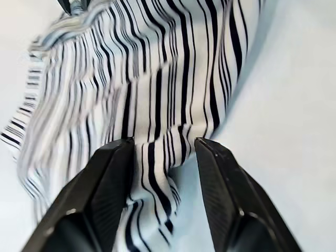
**Using depth, how far is the striped hem seen at (157, 151) from the point at (119, 81)?**
0.091 m.

**which is deeper the point at (83, 130) or the striped hem seen at (157, 151)**
The point at (83, 130).

**Compute the depth of the point at (128, 89) in camera coordinates.**
0.136 m.

